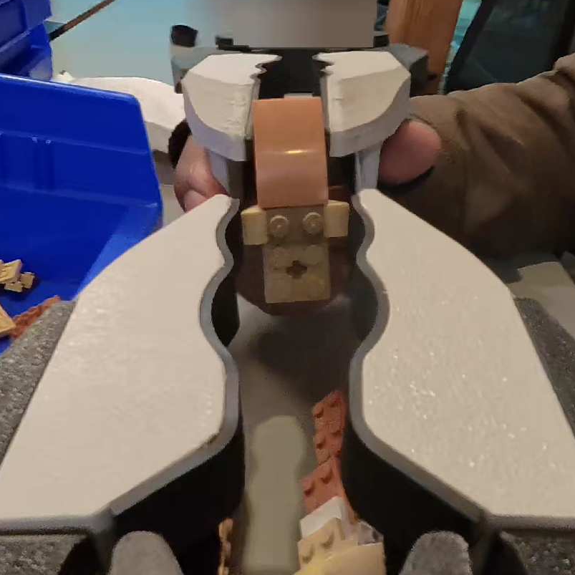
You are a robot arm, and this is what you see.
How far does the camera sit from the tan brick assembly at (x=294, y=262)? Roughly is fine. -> The image puts the tan brick assembly at (x=294, y=262) at a depth of 137 millimetres.
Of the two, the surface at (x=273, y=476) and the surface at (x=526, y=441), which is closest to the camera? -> Checking the surface at (x=273, y=476) against the surface at (x=526, y=441), the one with less depth is the surface at (x=526, y=441).
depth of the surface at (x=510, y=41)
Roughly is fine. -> The camera sees the surface at (x=510, y=41) at a depth of 1433 millimetres.
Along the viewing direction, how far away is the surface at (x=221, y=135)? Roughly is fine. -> From the look of it, the surface at (x=221, y=135) is 143 millimetres from the camera.
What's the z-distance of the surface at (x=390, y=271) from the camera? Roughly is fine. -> The surface at (x=390, y=271) has a depth from the camera of 100 millimetres.
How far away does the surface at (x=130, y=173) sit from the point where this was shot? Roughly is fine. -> The surface at (x=130, y=173) is at a depth of 277 millimetres.
